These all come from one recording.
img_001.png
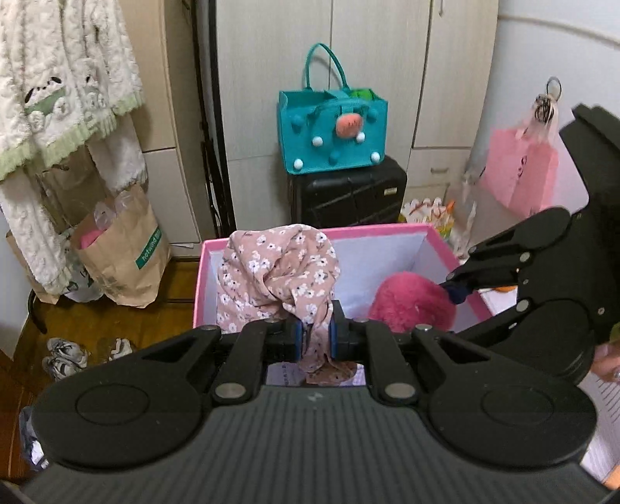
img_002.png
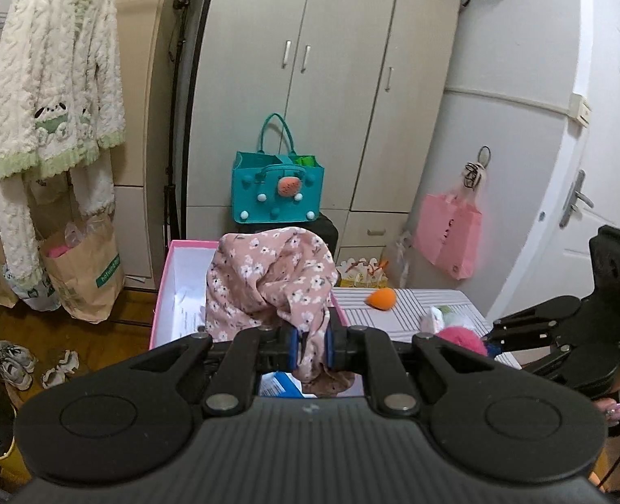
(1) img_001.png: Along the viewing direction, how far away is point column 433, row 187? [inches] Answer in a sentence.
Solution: Point column 433, row 187 lies at roughly 48 in from the camera.
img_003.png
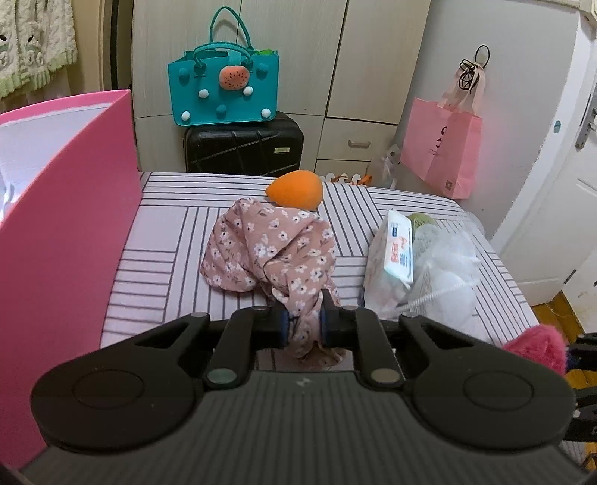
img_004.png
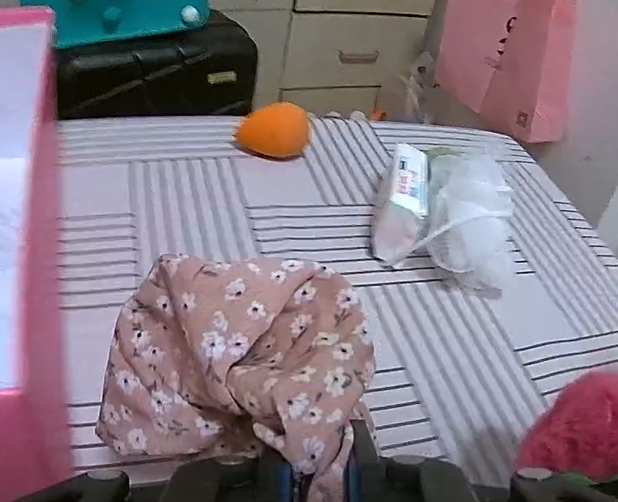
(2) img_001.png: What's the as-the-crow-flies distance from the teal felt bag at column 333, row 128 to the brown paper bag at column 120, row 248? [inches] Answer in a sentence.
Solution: In the real scene, the teal felt bag at column 333, row 128 and the brown paper bag at column 120, row 248 are separated by 28 in, point to point.
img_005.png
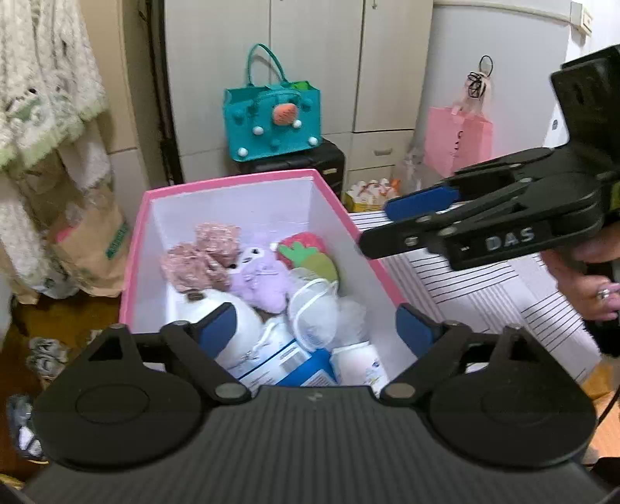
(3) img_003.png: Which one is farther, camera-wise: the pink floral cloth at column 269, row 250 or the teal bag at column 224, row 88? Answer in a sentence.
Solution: Comparing the teal bag at column 224, row 88 and the pink floral cloth at column 269, row 250, the more distant object is the teal bag.
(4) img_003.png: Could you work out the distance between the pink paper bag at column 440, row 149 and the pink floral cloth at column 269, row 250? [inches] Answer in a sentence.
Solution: The pink floral cloth at column 269, row 250 lies at a distance from the pink paper bag at column 440, row 149 of about 32 in.
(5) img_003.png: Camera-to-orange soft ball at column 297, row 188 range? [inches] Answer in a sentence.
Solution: The orange soft ball at column 297, row 188 appears at a camera distance of 10 in.
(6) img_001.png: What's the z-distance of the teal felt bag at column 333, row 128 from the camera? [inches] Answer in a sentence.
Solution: The distance between the lens and the teal felt bag at column 333, row 128 is 28 in.
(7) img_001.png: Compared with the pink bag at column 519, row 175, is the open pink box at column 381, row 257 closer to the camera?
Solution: Yes.
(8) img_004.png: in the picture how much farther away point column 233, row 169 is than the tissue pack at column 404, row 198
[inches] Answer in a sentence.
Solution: Relative to the camera, point column 233, row 169 is deeper than the tissue pack at column 404, row 198 by 3 in.
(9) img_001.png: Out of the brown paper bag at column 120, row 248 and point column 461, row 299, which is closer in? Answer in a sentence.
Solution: Comparing the brown paper bag at column 120, row 248 and point column 461, row 299, the smaller distance from the camera belongs to point column 461, row 299.
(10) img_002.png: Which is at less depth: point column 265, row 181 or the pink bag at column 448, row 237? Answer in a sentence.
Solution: Weighing point column 265, row 181 against the pink bag at column 448, row 237 for camera distance, the nearer is point column 265, row 181.
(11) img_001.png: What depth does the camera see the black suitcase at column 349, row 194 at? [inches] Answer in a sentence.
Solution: The black suitcase at column 349, row 194 has a depth from the camera of 32 in.
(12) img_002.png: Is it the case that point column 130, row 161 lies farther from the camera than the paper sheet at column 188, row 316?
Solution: Yes.
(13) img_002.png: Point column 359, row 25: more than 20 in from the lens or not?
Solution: Yes.
